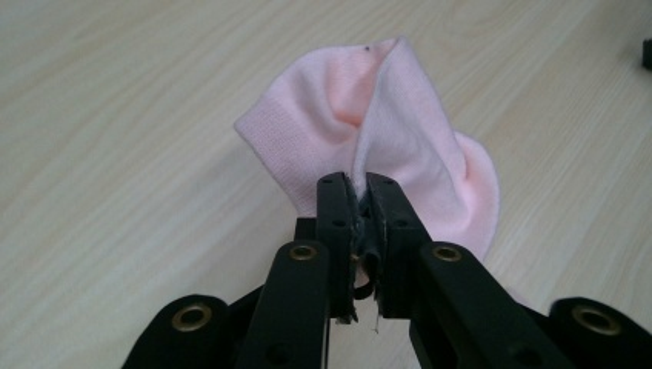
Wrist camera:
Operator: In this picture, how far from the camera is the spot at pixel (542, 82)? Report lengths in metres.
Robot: 0.237 m
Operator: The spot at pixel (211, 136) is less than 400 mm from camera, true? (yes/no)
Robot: Yes
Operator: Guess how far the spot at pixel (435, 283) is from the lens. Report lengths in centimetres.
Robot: 6.1 cm
